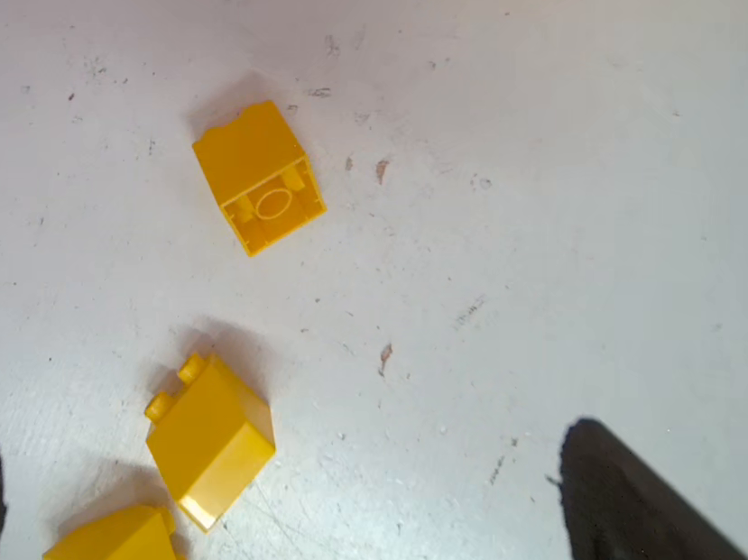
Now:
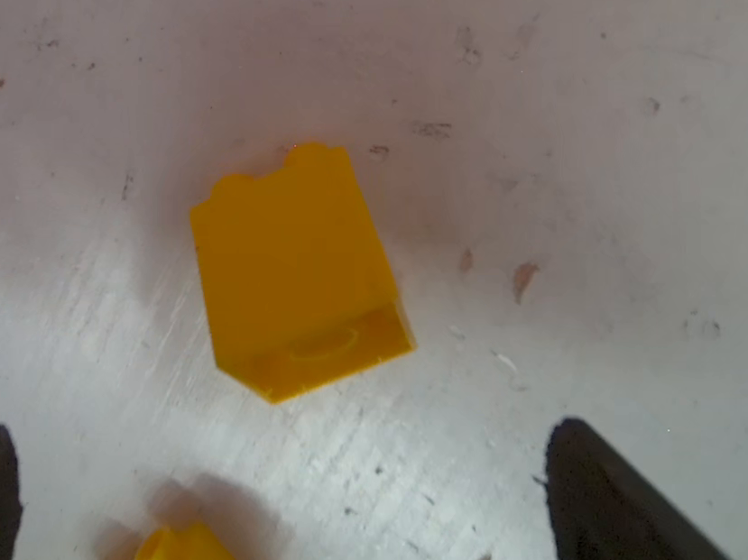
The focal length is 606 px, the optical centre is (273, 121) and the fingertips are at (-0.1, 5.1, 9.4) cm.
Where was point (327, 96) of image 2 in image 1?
[261, 81]
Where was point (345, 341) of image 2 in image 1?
[286, 202]
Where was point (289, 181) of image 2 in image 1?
[245, 121]
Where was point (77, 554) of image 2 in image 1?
[136, 392]
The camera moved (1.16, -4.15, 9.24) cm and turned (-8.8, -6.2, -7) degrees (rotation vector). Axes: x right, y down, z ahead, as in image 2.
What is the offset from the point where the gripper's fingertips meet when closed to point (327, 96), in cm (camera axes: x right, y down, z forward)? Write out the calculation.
Match in image 1: (261, 81)
Lens distortion: small
Without the rotation = (261, 81) rotated by (8.8, 6.2, 7) degrees = (338, -12)
Shift in y = -12 − 96 = -108 px
Pixels from centre = -12 − 121 = -133 px
Depth = (focal length × move down − pixels from centre × move ahead) / shift = (606 × (-4.15) − (-133) × 9.24) / (-108) = (-2514.9 − (-1228.92)) / (-108) = -1285.98 / (-108) = 11.9 cm
Right of the camera = (x − centre x) × depth / focal length = (327 − 273) × 11.9 / 606 = 1.1 cm
Down from the camera = (y − centre y) × depth / focal length = (96 − 121) × 11.9 / 606 = -0.5 cm
From the fingertips = (right, down, depth) − fingertips = (1.1, -0.5, 11.9) − (-0.1, 5.1, 9.4) = (1.2, -5.6, 2.5) cm
Is that point where the fingertips would close? no
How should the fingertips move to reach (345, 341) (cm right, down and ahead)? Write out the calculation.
Match in image 1: (286, 202)
Lens distortion: small
Without the rotation = (286, 202) rotated by (8.8, 6.2, 7) degrees = (347, 114)
Shift in y = 114 − 341 = -227 px
Pixels from centre = 114 − 121 = -7 px
Depth = (focal length × move down − pixels from centre × move ahead) / shift = (606 × (-4.15) − (-7) × 9.24) / (-227) = (-2514.9 − (-64.68)) / (-227) = -2450.22 / (-227) = 10.8 cm
Right of the camera ≈ 1.3 cm
Down from the camera ≈ 3.7 cm
From the fingertips = (right, down, depth) − fingertips = (1.3, 3.7, 10.8) − (-0.1, 5.1, 9.4) = (1.4, -1.4, 1.4) cm
Is that point where the fingertips would close? no
